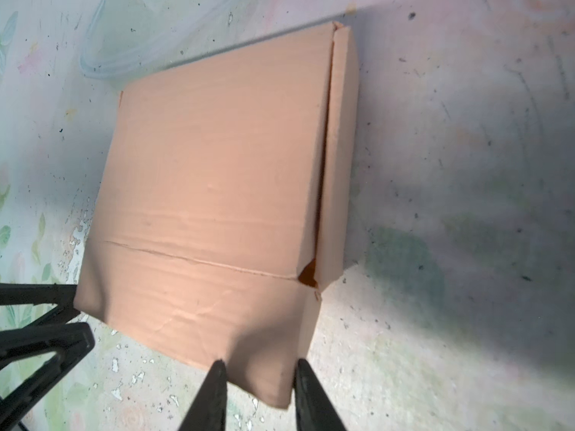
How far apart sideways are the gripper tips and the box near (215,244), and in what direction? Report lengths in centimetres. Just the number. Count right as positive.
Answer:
-1.6
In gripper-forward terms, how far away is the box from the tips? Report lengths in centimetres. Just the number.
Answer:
3.7
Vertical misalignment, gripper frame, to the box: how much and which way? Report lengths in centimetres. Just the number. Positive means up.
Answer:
+2.9
